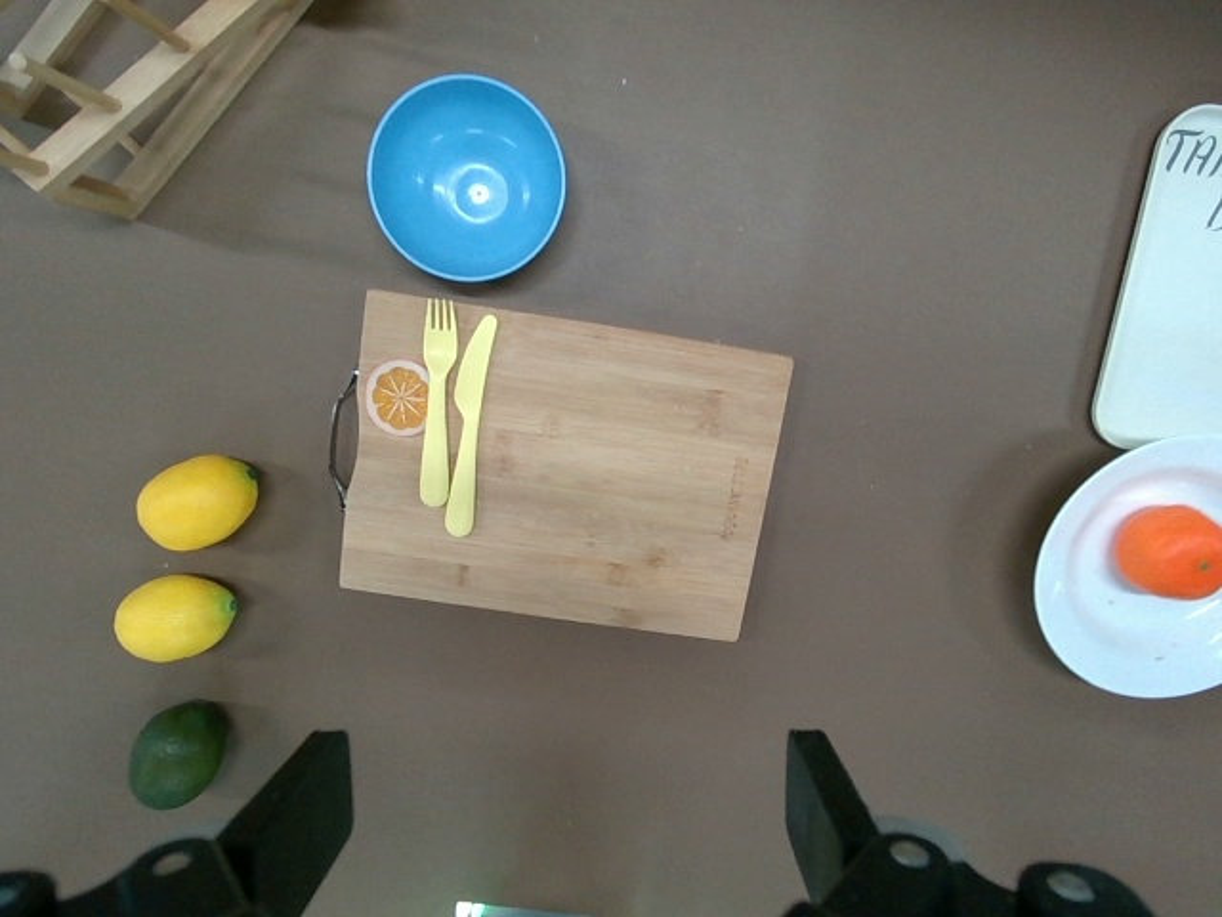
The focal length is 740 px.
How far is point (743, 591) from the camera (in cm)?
60.7
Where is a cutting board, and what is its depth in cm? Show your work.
Pixel: (625, 440)
Endpoints: (360, 438), (764, 501)
Size in pixels = sqrt((764 - 360)^2 + (501 - 438)^2) = 409 px
True size: about 32.0 cm
Distance from the camera = focal length * true size / size in pixels = 740 * 32.0 / 409 = 57.9 cm
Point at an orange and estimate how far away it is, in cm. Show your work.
Pixel: (1169, 545)
Endpoints: (1167, 505), (1167, 597)
Size in pixels = 597 - 505 = 92 px
True size: about 7.4 cm
Distance from the camera = focal length * true size / size in pixels = 740 * 7.4 / 92 = 59.5 cm
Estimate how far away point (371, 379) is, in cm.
55.9
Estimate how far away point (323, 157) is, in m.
0.544
